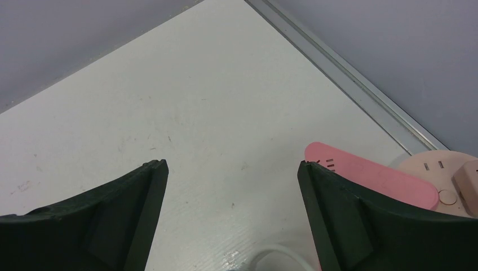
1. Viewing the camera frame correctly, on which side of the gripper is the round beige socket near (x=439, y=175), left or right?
right
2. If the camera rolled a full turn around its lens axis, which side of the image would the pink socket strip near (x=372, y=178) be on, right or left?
right
